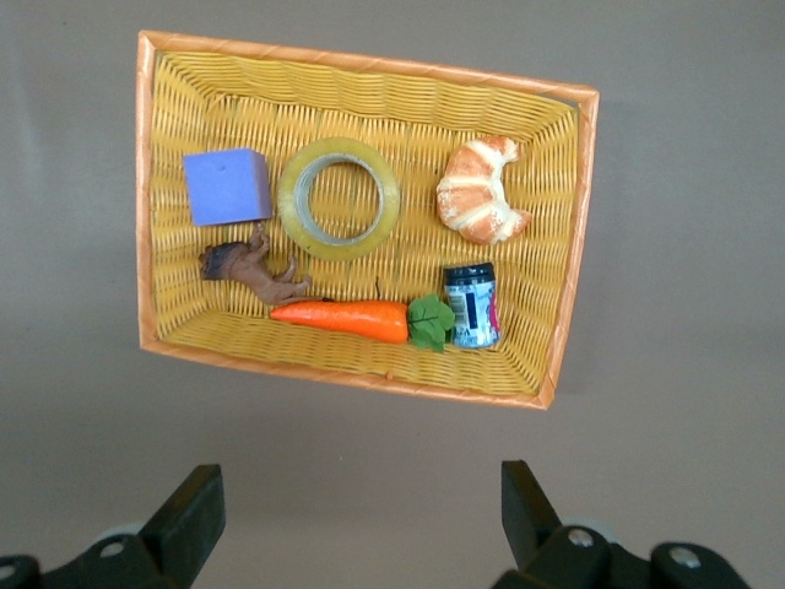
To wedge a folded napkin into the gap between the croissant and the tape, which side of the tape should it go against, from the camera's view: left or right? right
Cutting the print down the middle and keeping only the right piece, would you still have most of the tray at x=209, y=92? no
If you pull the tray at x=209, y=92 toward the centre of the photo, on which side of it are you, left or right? right
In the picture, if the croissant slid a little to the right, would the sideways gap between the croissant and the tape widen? yes
